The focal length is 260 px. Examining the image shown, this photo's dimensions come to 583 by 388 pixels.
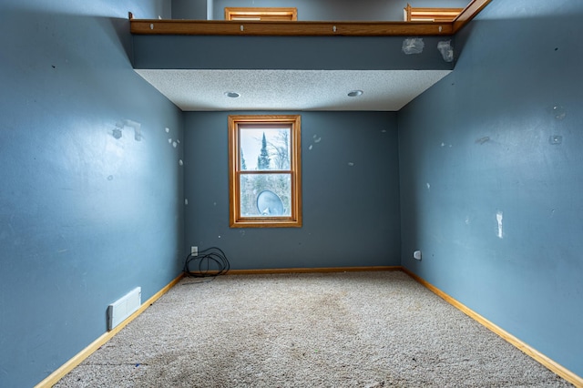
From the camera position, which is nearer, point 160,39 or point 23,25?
point 23,25

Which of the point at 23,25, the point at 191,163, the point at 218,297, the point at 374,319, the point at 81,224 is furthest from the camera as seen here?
the point at 191,163

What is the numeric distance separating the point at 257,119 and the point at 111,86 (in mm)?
1678

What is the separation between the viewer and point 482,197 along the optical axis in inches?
74.4

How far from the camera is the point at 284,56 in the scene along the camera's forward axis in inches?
84.7

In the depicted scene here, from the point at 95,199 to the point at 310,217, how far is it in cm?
223

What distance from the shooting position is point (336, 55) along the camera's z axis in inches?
85.4

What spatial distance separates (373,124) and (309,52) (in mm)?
1493

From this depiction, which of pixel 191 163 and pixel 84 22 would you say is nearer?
pixel 84 22

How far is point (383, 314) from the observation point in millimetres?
2082

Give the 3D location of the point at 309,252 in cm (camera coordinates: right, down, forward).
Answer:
(23, 75, 326)

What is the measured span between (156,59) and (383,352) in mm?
2723

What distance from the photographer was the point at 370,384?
1.31 meters

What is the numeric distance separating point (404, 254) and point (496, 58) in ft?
7.31

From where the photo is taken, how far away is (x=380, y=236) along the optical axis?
3289 mm

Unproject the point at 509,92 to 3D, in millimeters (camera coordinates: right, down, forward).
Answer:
(1390, -647, 1636)

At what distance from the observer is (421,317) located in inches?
79.9

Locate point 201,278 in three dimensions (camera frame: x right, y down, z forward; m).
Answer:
(-1.08, 1.01, 3.08)

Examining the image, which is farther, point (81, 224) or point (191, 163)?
point (191, 163)

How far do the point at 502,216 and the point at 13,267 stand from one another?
271 cm

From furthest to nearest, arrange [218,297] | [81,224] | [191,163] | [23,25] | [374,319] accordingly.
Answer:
[191,163] > [218,297] > [374,319] > [81,224] > [23,25]

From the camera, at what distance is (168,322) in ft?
6.55

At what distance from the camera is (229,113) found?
10.6 ft
